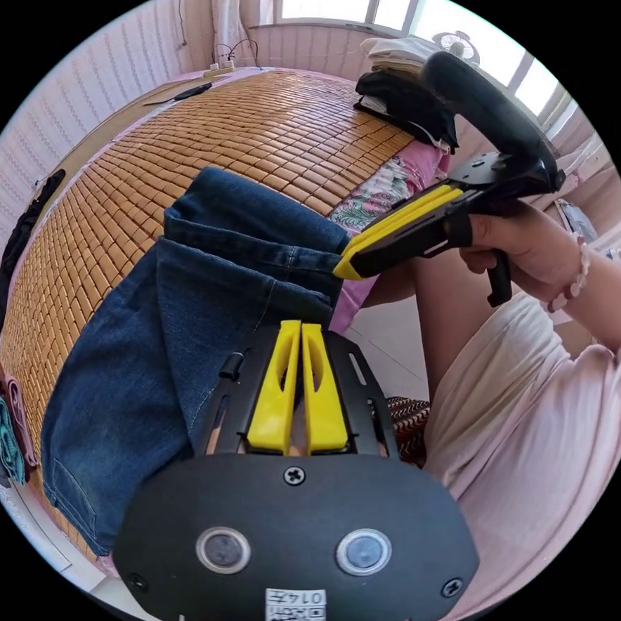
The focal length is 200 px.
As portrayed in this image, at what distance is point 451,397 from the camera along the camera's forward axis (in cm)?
20.5

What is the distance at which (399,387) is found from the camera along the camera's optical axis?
83.2 centimetres

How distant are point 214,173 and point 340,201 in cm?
20.9

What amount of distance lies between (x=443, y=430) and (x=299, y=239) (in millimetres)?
310

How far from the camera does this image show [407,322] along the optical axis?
936mm

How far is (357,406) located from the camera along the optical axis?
0.232ft

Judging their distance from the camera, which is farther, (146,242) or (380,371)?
(380,371)

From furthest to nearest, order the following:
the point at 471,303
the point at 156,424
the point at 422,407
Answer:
the point at 422,407
the point at 471,303
the point at 156,424

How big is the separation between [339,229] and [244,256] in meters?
0.12

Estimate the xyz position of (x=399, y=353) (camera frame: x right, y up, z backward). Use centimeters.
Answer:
(42.7, -19.9, -88.1)

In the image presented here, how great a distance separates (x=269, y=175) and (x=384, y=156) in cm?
28.4

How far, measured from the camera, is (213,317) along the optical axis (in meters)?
0.20

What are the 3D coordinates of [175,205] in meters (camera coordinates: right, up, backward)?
(-0.194, 0.157, -0.225)

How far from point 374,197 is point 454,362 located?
311 mm

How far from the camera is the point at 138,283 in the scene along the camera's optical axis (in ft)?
0.73

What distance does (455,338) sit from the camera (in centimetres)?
23.6

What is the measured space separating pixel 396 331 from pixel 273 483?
974mm

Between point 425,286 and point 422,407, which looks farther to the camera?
point 422,407

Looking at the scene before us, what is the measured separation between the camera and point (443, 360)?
0.25m

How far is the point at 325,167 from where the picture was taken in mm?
332

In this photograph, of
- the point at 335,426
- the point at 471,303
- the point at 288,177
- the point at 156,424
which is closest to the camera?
the point at 335,426

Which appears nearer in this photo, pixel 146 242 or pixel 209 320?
pixel 209 320

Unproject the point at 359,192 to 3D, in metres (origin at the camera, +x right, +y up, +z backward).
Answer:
(0.092, 0.219, -0.327)
